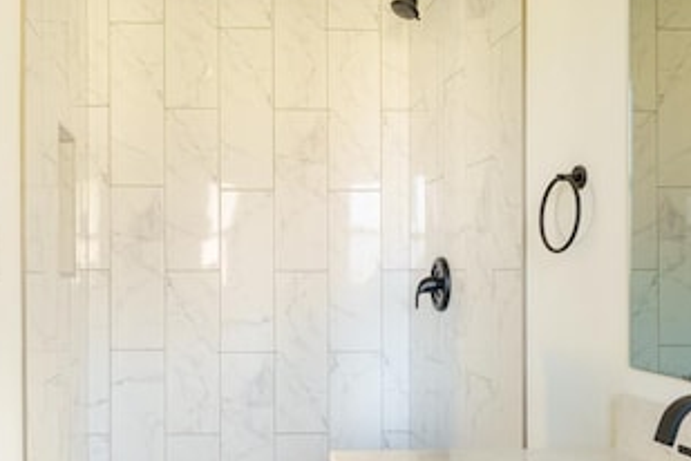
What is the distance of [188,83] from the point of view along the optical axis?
112 inches

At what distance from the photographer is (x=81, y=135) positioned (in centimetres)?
262

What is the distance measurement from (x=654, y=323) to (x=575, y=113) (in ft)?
1.79

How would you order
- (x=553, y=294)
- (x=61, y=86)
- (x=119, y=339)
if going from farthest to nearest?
(x=119, y=339), (x=61, y=86), (x=553, y=294)

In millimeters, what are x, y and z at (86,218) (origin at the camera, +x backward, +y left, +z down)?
(-2598, 994, -48)

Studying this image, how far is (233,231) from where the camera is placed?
9.30 feet

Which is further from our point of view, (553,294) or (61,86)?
(61,86)

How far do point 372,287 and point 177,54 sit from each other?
4.01ft

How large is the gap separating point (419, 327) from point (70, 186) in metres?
1.43

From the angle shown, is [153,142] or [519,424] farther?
[153,142]

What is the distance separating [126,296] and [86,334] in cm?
22

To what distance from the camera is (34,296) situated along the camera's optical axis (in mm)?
1813

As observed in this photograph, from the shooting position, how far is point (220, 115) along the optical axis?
2.87 metres

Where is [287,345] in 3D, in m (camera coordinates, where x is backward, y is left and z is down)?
(-2.85, 0.24, 0.47)

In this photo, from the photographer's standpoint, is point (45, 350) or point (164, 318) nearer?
point (45, 350)

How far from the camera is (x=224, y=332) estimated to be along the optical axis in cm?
279

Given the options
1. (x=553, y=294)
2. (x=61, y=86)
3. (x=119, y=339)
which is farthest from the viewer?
(x=119, y=339)

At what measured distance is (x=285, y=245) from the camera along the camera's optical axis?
2.88 metres

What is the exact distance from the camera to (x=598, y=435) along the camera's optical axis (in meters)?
1.63

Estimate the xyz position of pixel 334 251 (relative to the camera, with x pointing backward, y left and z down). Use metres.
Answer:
(-2.92, 0.06, 0.09)

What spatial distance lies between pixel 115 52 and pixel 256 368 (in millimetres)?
1381

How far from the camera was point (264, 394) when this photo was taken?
2.81m

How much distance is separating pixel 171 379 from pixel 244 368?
30 centimetres
